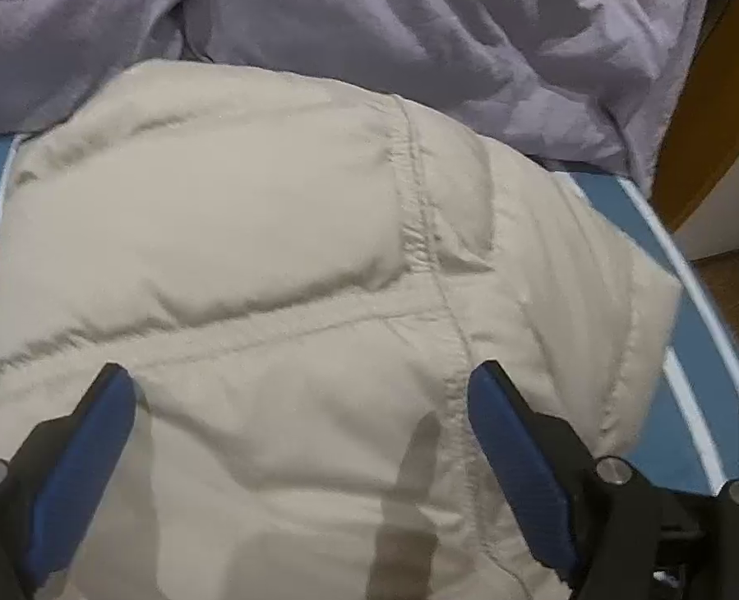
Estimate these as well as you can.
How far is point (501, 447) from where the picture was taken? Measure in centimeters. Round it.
Maybe 10 cm.
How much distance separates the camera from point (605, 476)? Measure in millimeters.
Estimated at 79 mm.
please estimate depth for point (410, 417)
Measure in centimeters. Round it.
Depth: 12 cm.
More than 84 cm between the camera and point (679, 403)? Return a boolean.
false
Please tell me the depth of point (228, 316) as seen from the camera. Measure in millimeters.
127 mm from the camera.
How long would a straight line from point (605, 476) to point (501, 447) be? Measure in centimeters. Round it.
Around 3 cm.
